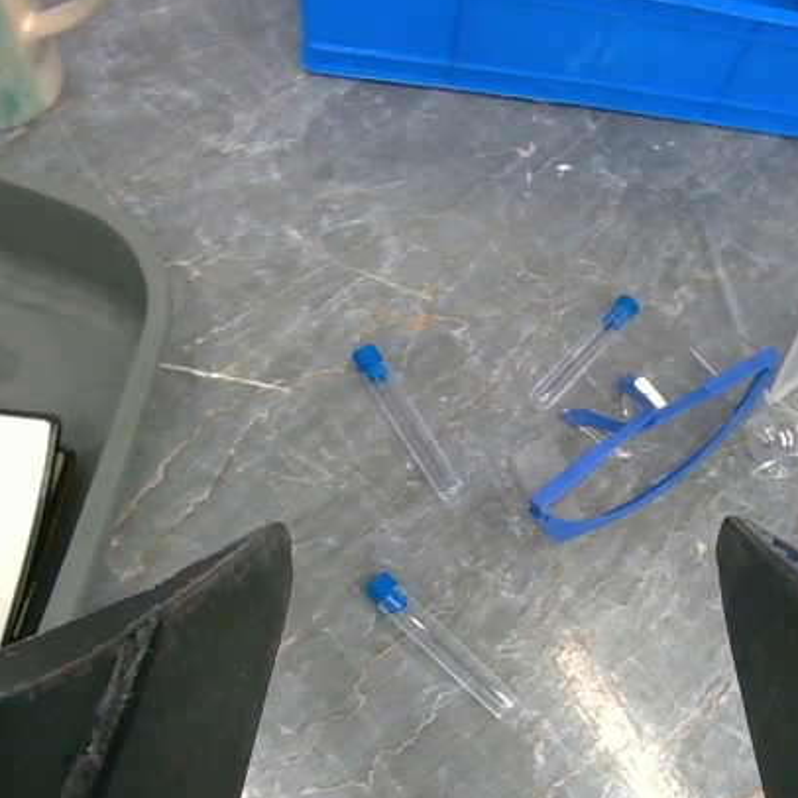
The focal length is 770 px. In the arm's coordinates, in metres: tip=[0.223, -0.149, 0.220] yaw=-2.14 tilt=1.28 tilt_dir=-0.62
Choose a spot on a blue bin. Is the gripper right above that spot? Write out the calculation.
Blue bin: at (747, 48)
Where the gripper would land: (430, 665)
Error right in the image ≈ 0.156 m
Error up in the image ≈ 0.324 m
Image right, in the arm's axes = (cos(yaw), sin(yaw)) = (cos(-2.14), sin(-2.14)) = (-0.539, -0.842)
Image up, in the arm's axes = (-sin(yaw), cos(yaw)) = (0.842, -0.539)
Move = error right × image right + error up × image up = 0.156 × (-0.539, -0.842) + 0.324 × (0.842, -0.539) = (0.189, -0.306) m
New position = tip + move = (0.223, -0.149) + (0.189, -0.306) = (0.412, -0.455) m
Length of the move = √(0.189² + (-0.306)²) = 0.360 m
Lined up (within 0.02 m)? 0.360 ≥ 0.02, so no
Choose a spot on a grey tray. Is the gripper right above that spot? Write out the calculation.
Grey tray: at (18, 293)
Where the gripper would land: (430, 665)
Error right in the image ≈ -0.204 m
Error up in the image ≈ 0.164 m
Image right, in the arm's axes = (cos(yaw), sin(yaw)) = (cos(-2.14), sin(-2.14)) = (-0.539, -0.842)
Image up, in the arm's axes = (-sin(yaw), cos(yaw)) = (0.842, -0.539)
Move = error right × image right + error up × image up = -0.204 × (-0.539, -0.842) + 0.164 × (0.842, -0.539) = (0.248, 0.083) m
New position = tip + move = (0.223, -0.149) + (0.248, 0.083) = (0.471, -0.066) m
Length of the move = √(0.248² + 0.083²) = 0.262 m
Lined up (within 0.02 m)? 0.262 ≥ 0.02, so no
